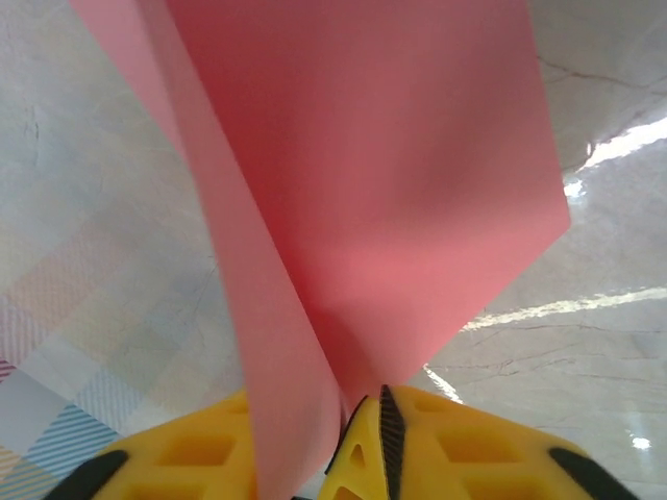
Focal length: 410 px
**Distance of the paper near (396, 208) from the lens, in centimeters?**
roughly 9.9 cm

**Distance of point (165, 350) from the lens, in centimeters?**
roughly 25.7 cm

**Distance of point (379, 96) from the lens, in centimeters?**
roughly 8.6 cm

